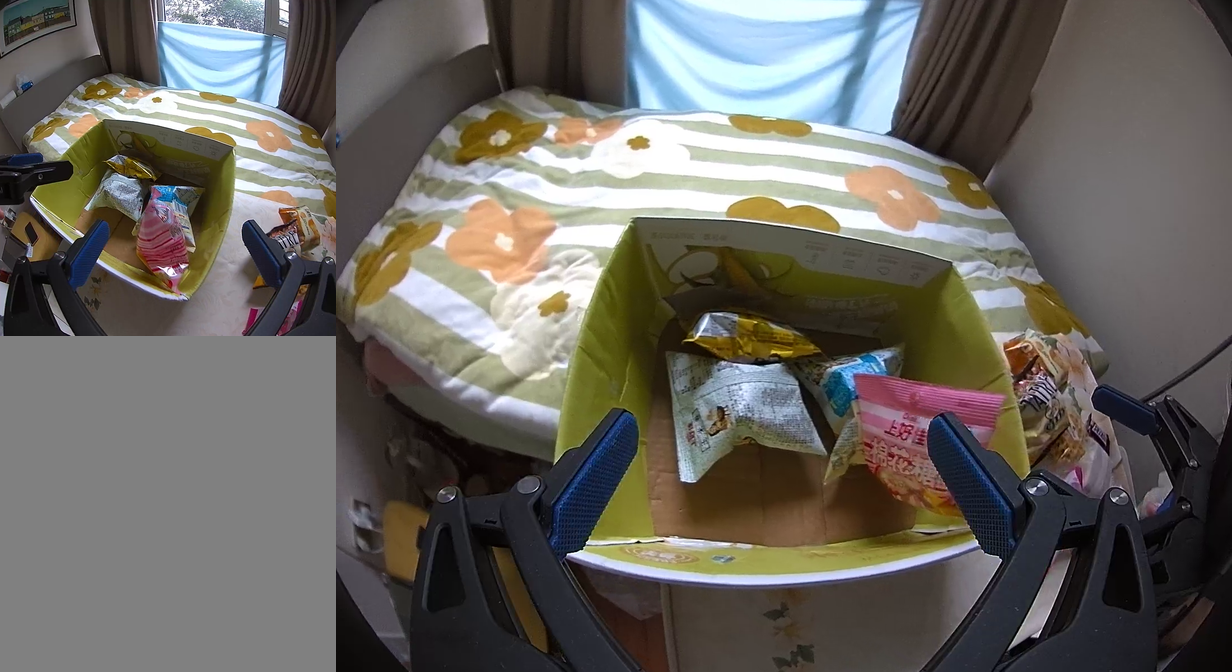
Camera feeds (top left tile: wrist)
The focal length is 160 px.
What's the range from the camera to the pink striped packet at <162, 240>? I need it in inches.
6.1 in

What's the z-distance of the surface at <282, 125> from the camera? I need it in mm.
799 mm

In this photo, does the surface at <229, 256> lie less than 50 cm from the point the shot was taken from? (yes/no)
yes

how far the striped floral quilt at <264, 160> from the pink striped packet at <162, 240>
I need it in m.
0.678 m

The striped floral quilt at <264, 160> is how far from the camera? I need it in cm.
64.3 cm

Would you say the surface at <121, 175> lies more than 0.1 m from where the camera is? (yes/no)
yes

